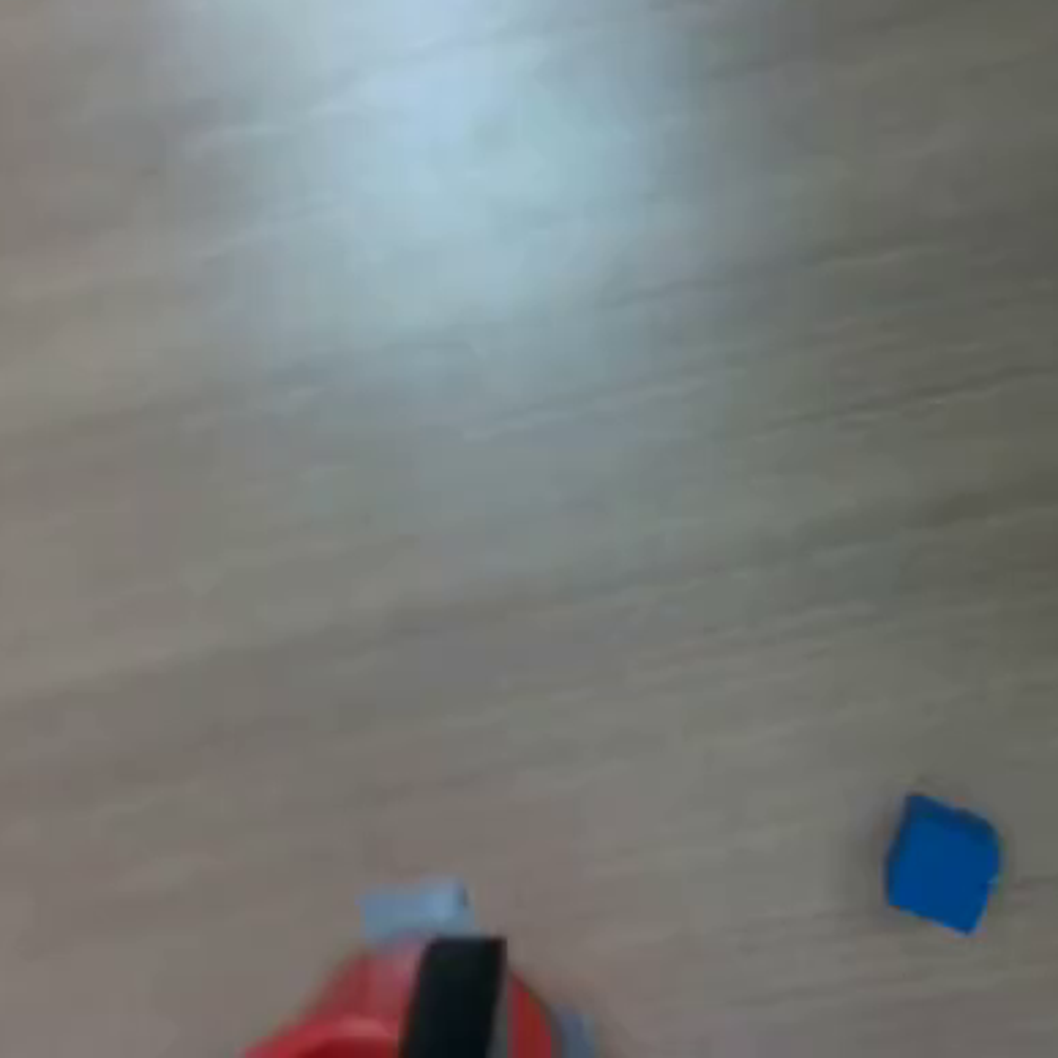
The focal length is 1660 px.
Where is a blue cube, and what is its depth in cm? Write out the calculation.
Location: (944, 860)
Opposite edges: (925, 917), (961, 811)
Apparent size = √((961 - 925)² + (917 - 811)²) = 112 px
Physical size ≈ 3.1 cm
Depth = focal length × physical size / apparent size = 1660 × 3.1 / 112 = 45.9 cm
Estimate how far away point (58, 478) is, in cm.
50.6
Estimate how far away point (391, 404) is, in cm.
49.3
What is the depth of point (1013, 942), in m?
0.485
